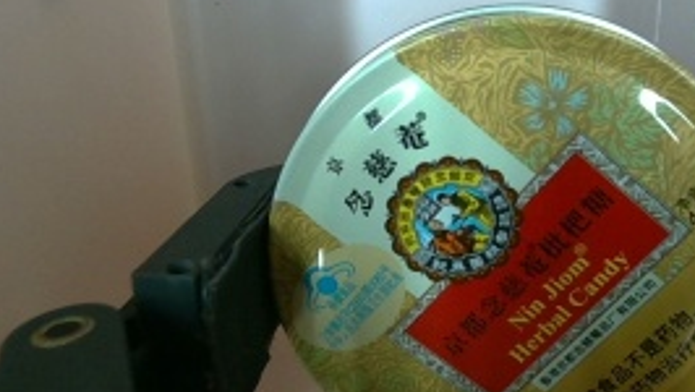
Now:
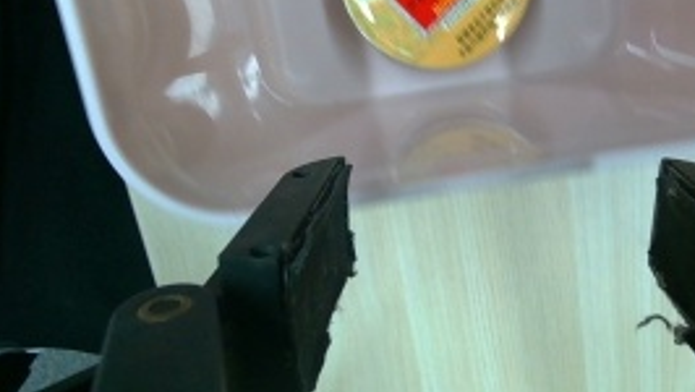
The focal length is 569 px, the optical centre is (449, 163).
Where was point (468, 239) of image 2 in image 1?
out of view
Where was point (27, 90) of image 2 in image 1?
out of view
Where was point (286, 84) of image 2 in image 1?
hidden
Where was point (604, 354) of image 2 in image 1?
out of view
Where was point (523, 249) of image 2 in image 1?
out of view
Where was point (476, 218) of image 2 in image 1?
out of view
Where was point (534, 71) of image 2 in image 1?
hidden
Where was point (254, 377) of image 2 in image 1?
on the gripper
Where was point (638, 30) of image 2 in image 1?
out of view
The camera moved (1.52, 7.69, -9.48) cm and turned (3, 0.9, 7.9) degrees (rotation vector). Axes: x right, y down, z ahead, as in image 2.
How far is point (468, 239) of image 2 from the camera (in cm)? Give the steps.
Match in image 1: out of view, so can't triangulate
Estimated depth ≈ 25.6 cm
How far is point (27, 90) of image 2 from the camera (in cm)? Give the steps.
Match in image 1: out of view, so can't triangulate
Estimated depth ≈ 29.1 cm
